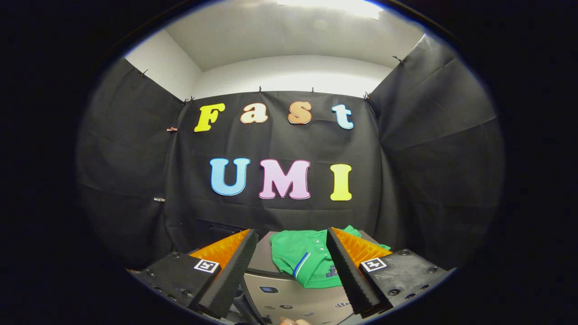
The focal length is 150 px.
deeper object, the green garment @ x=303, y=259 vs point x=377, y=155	point x=377, y=155
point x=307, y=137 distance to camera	43.7 in
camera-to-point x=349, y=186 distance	39.6 in
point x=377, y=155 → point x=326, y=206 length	24.2 in
